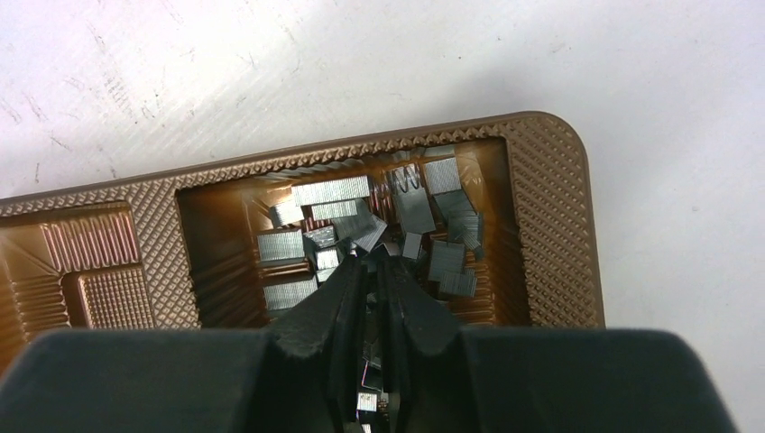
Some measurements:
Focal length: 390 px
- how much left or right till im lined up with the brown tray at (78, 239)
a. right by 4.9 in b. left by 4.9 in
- b
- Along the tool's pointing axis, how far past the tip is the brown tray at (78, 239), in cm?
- 1.5 cm.
